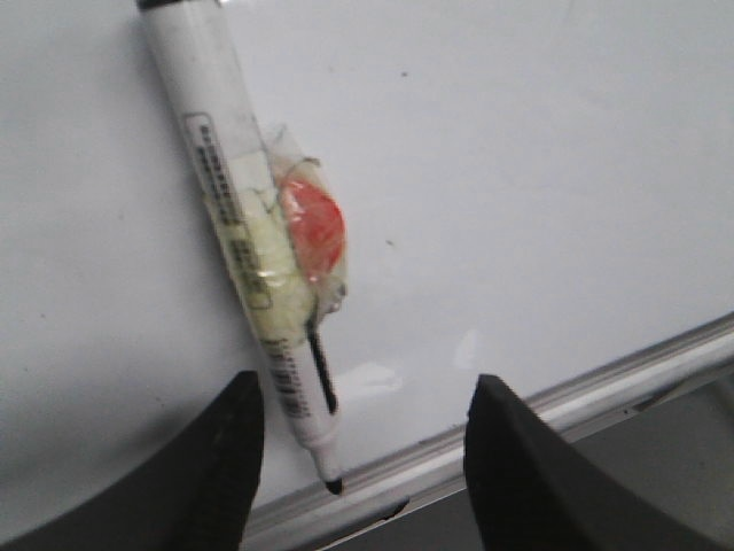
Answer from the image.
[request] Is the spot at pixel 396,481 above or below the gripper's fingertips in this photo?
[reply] Below
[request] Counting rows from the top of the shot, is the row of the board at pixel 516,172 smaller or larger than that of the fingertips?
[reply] Smaller
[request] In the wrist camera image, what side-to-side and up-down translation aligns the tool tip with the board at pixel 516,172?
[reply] Right: 4.5cm, up: 3.5cm
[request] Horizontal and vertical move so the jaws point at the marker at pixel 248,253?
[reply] Left: 2.6cm, up: 2.8cm
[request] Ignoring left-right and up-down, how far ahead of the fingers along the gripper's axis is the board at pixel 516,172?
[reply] Approx. 6.7cm
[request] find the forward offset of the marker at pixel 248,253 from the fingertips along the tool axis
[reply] Approx. 1.9cm
